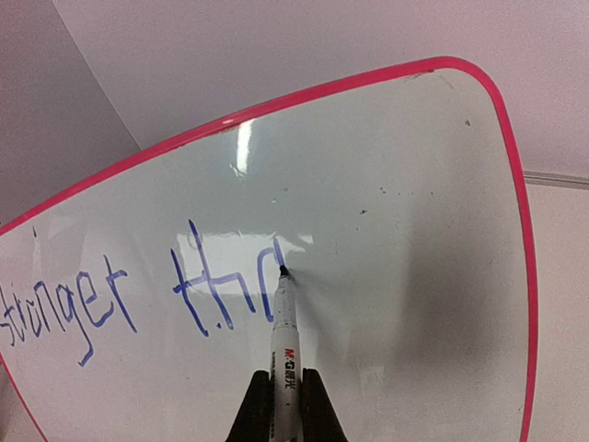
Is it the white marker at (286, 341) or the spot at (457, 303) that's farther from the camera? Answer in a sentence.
From the camera's viewpoint, the farther of the white marker at (286, 341) and the spot at (457, 303) is the spot at (457, 303).
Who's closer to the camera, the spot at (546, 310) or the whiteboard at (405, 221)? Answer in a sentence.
The nearer to the camera, of the spot at (546, 310) and the whiteboard at (405, 221), is the whiteboard at (405, 221).
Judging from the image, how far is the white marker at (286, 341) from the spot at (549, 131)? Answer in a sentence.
Measured in 3D, the distance from the white marker at (286, 341) to the spot at (549, 131) is 0.464 m.
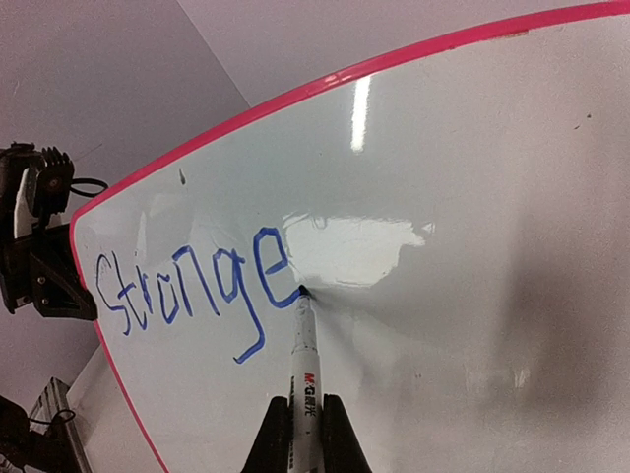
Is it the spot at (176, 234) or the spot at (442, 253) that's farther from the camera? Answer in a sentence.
From the camera's viewpoint, the farther of the spot at (176, 234) and the spot at (442, 253) is the spot at (176, 234).
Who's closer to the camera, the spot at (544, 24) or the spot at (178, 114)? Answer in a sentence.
The nearer to the camera, of the spot at (544, 24) and the spot at (178, 114), is the spot at (544, 24).
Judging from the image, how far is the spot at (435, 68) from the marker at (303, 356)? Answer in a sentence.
Measured in 3D, the distance from the spot at (435, 68) to the marker at (303, 356) is 0.106 m.
